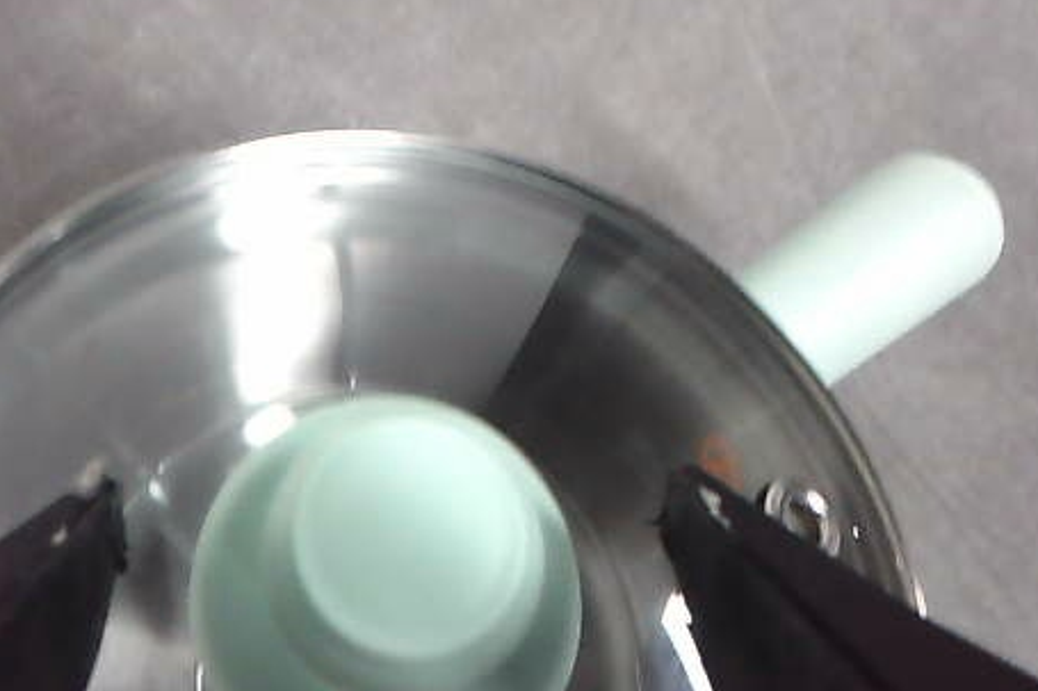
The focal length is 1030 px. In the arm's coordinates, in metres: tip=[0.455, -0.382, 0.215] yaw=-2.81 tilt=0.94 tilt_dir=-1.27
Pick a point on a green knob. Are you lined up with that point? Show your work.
Green knob: pixel (384, 584)
Going straight down, the gripper lands at: (404, 505)
Gap right in the image ≈ -0.003 m
Gap up in the image ≈ -0.011 m
Image right, in the arm's axes = (cos(yaw), sin(yaw)) = (cos(-2.81), sin(-2.81)) = (-0.946, -0.326)
Image up, in the arm's axes = (-sin(yaw), cos(yaw)) = (0.326, -0.946)
Move = gap right × image right + gap up × image up = -0.003 × (-0.946, -0.326) + (-0.011) × (0.326, -0.946) = (-0.001, 0.011) m
Target = tip + move = (0.455, -0.382) + (-0.001, 0.011) = (0.454, -0.371) m
Length of the move = √((-0.001)² + 0.011²) = 0.011 m
Lined up (within 0.02 m)? 0.011 < 0.02, so yes
